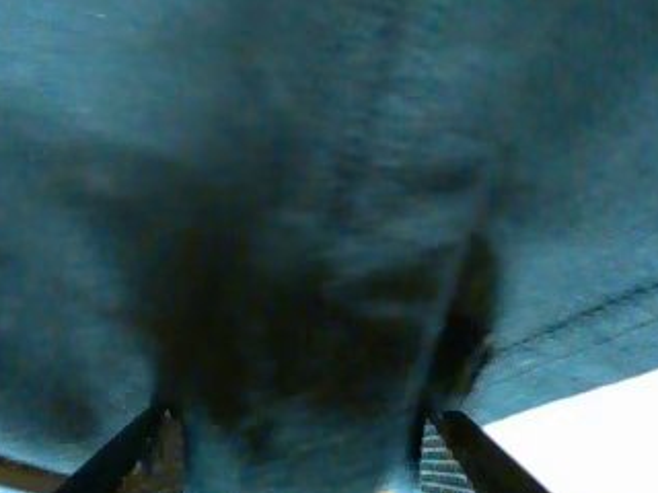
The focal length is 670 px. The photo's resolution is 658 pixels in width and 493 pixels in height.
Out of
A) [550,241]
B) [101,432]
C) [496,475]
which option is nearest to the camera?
[496,475]

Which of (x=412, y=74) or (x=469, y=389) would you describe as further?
(x=469, y=389)

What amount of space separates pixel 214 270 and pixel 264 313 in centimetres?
1.1

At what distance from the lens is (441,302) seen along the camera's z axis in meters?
0.113

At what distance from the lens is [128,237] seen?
0.117m

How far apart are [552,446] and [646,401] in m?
0.027

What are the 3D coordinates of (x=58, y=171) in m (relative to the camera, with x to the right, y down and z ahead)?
(-0.047, -0.013, 0.114)

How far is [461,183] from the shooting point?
0.100m

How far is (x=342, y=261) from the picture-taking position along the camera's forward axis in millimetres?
110

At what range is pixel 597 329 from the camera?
4.53 inches

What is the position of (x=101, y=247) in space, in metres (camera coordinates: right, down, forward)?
(-0.041, 0.000, 0.119)

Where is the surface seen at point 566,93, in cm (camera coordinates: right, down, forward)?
(3.2, -2.1, 8.9)

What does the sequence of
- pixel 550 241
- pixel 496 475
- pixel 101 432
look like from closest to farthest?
pixel 496 475
pixel 550 241
pixel 101 432

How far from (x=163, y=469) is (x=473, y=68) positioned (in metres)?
0.068

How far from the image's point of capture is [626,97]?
88 mm

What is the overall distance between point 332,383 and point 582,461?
6.9 centimetres

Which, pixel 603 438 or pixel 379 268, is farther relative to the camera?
pixel 603 438

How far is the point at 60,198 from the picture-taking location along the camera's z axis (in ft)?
0.382

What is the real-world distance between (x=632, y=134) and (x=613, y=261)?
0.91 inches

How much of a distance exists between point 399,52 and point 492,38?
1.2cm

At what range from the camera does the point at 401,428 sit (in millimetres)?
122

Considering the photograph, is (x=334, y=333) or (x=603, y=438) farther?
(x=603, y=438)

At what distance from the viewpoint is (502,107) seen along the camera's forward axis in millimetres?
92
